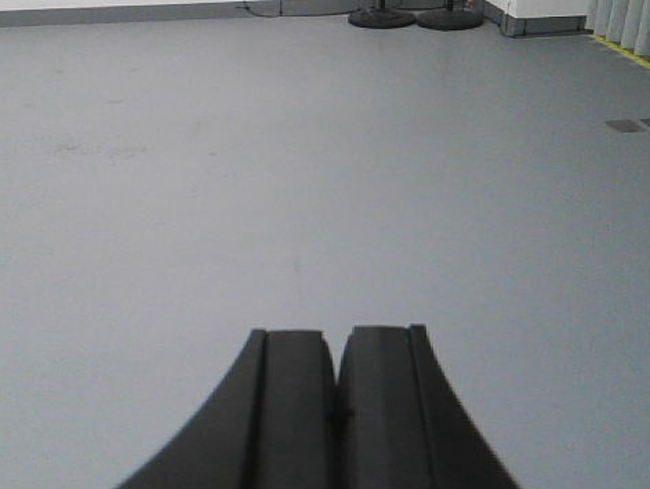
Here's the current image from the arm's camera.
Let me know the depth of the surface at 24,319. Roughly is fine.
Approximately 5 feet
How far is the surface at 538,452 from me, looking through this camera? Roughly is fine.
Approximately 4 feet
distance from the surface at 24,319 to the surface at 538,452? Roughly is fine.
Approximately 4 feet
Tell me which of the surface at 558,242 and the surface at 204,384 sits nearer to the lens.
The surface at 204,384
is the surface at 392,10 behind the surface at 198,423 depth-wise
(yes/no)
Yes
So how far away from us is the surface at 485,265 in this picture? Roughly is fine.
Approximately 6 feet
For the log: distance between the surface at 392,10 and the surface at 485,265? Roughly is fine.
Approximately 9 feet
